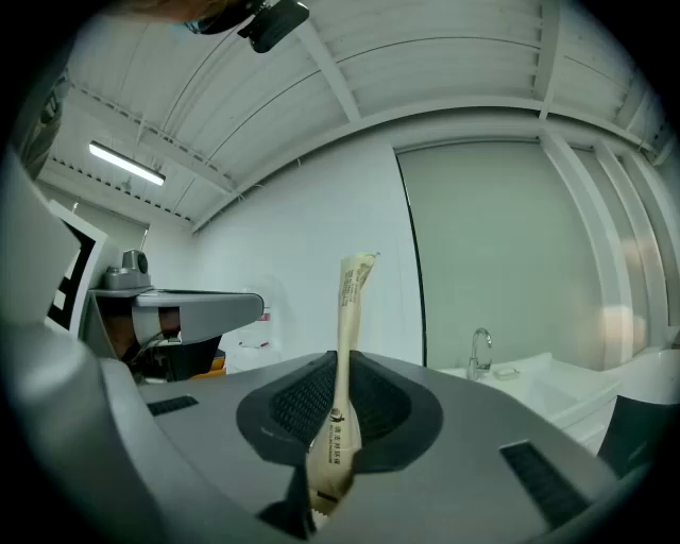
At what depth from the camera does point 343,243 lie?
1.04 meters

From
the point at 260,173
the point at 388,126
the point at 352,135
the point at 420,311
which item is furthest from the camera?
the point at 260,173

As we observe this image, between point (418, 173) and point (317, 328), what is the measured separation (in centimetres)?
137.1

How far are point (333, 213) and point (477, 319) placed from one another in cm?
117.0

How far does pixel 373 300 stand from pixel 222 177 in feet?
7.37

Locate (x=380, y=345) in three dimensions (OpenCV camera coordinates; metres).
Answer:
(0.209, 0.399, 0.805)

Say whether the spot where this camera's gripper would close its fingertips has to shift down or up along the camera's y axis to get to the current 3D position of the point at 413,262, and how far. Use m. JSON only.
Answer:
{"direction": "up", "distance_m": 0.100}

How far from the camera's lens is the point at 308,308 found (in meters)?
1.05

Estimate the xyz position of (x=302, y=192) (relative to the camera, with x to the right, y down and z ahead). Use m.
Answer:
(-0.360, -0.714, 1.347)

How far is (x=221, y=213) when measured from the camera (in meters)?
2.12

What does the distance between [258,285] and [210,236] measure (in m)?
1.70

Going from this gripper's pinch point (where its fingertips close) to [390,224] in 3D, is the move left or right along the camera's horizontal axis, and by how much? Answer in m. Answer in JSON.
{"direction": "right", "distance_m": 0.303}

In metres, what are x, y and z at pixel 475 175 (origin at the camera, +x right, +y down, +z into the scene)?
(1.000, -0.719, 0.890)

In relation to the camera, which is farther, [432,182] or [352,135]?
[352,135]

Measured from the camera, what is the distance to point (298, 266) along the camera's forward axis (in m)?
1.16

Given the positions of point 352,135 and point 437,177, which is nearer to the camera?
point 437,177

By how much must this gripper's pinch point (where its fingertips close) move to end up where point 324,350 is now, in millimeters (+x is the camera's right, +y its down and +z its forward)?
(-101, 433, 826)

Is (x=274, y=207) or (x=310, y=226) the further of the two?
(x=274, y=207)

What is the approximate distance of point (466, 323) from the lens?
76.0cm

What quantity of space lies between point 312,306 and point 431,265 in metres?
0.80

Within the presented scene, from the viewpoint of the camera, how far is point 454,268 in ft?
2.82

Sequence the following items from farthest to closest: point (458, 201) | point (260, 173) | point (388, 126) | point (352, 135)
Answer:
point (260, 173), point (352, 135), point (388, 126), point (458, 201)

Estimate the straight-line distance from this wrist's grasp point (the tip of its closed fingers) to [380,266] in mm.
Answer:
838

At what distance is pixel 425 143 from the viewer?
1.09m

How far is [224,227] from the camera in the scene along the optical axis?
1.91 metres

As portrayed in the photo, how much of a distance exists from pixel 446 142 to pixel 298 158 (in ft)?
4.76

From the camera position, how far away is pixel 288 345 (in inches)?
41.29
